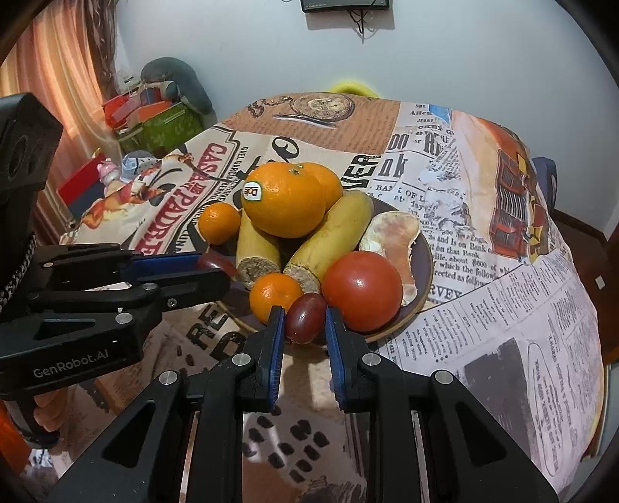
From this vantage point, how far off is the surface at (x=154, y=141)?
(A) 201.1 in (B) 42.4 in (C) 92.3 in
B
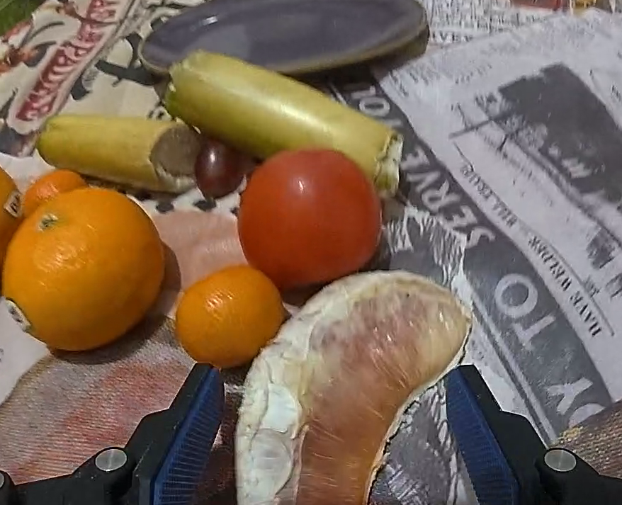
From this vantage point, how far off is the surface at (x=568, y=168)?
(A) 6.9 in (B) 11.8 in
A
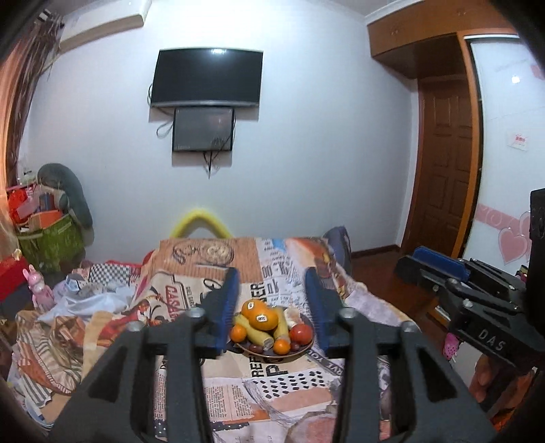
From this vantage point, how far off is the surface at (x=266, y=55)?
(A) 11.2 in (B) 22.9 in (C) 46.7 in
C
